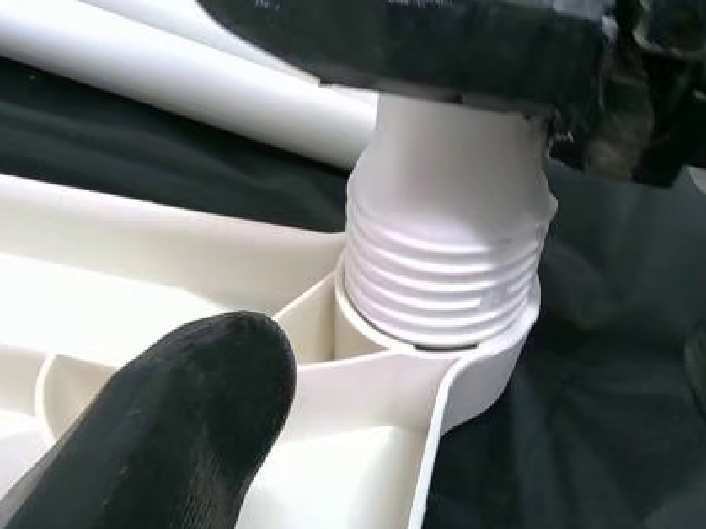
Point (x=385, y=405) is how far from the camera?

16.1 cm

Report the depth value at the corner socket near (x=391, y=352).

15.5 cm

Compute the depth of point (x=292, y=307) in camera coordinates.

17.8 cm

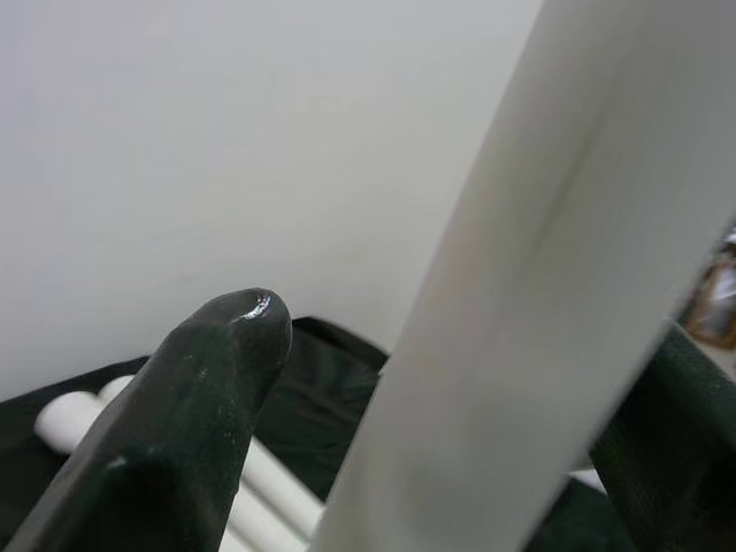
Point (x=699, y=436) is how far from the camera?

5.9 cm

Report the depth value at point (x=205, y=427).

6.1 cm

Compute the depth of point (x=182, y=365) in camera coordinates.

6.4 cm

